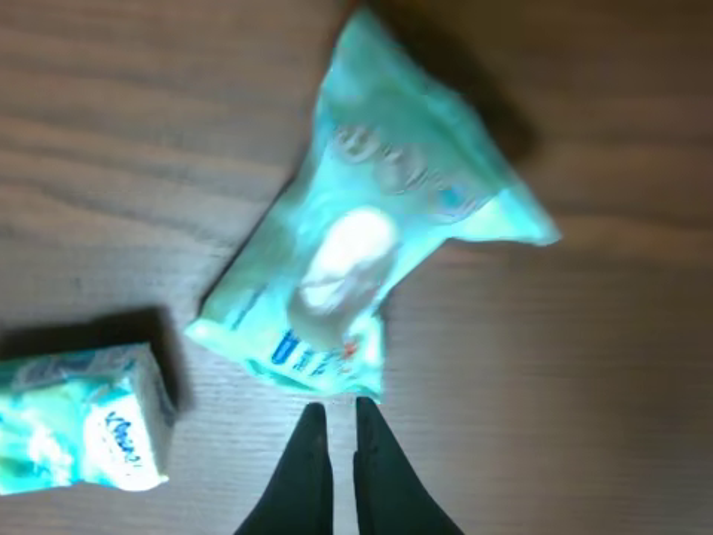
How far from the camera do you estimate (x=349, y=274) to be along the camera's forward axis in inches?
6.04

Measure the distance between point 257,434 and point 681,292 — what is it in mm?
183

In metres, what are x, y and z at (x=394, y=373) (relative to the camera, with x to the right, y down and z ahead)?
(0.016, 0.044, 0.203)

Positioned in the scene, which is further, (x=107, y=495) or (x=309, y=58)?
(x=107, y=495)

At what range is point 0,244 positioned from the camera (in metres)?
0.172

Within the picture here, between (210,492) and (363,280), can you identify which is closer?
(363,280)

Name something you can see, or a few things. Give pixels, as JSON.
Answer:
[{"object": "pack", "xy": [370, 244]}]

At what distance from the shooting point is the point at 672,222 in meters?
0.182

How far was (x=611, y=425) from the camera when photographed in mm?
219

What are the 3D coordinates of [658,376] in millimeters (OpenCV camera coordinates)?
(127, 46, 209)

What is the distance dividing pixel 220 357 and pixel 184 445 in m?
0.051

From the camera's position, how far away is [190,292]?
18.3 centimetres

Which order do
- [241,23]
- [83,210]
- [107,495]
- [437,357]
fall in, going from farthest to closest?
[107,495] > [437,357] > [83,210] > [241,23]

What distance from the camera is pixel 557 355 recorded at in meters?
0.202

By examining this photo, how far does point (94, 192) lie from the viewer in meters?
0.166

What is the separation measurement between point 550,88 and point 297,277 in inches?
4.07

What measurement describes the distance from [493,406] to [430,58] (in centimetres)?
14.3

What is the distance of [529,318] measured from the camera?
195 mm
